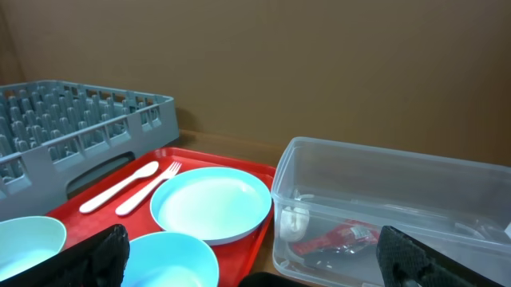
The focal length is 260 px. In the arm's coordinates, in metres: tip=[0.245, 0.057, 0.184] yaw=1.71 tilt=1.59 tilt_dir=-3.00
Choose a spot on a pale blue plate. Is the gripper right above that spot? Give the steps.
Pale blue plate: pixel (211, 203)
Where the gripper would land: below the image
Gap right in the image ≈ -0.060 m
Gap up in the image ≈ 0.267 m
Image right, in the arm's axes = (cos(yaw), sin(yaw)) = (cos(1.71), sin(1.71)) = (-0.139, 0.990)
Image up, in the arm's axes = (-sin(yaw), cos(yaw)) = (-0.990, -0.139)
Move = gap right * image right + gap up * image up = -0.060 * (-0.139, 0.990) + 0.267 * (-0.990, -0.139) = (-0.256, -0.097) m
Goal = tip + move = (0.245, 0.057) + (-0.256, -0.097) = (-0.011, -0.040) m
Length of the move = sqrt((-0.256)^2 + (-0.097)^2) = 0.274 m
Lined up (within 0.02 m)? 0.274 >= 0.02, so no
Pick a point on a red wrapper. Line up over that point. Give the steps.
Red wrapper: pixel (355, 232)
Where the gripper would land: below the image
Gap right in the image ≈ 0.114 m
Gap up in the image ≈ 0.142 m
Image right, in the arm's axes = (cos(yaw), sin(yaw)) = (cos(1.71), sin(1.71)) = (-0.139, 0.990)
Image up, in the arm's axes = (-sin(yaw), cos(yaw)) = (-0.990, -0.139)
Move = gap right * image right + gap up * image up = 0.114 * (-0.139, 0.990) + 0.142 * (-0.990, -0.139) = (-0.156, 0.093) m
Goal = tip + move = (0.245, 0.057) + (-0.156, 0.093) = (0.089, 0.150) m
Length of the move = sqrt((-0.156)^2 + 0.093^2) = 0.182 m
Lined up before the move (within 0.02 m)? 0.182 >= 0.02, so no
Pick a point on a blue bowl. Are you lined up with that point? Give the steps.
Blue bowl: pixel (172, 259)
Where the gripper would land: below the image
Gap right in the image ≈ -0.084 m
Gap up in the image ≈ 0.142 m
Image right, in the arm's axes = (cos(yaw), sin(yaw)) = (cos(1.71), sin(1.71)) = (-0.139, 0.990)
Image up, in the arm's axes = (-sin(yaw), cos(yaw)) = (-0.990, -0.139)
Move = gap right * image right + gap up * image up = -0.084 * (-0.139, 0.990) + 0.142 * (-0.990, -0.139) = (-0.129, -0.103) m
Goal = tip + move = (0.245, 0.057) + (-0.129, -0.103) = (0.116, -0.046) m
Length of the move = sqrt((-0.129)^2 + (-0.103)^2) = 0.165 m
Lined up (within 0.02 m)? 0.165 >= 0.02, so no
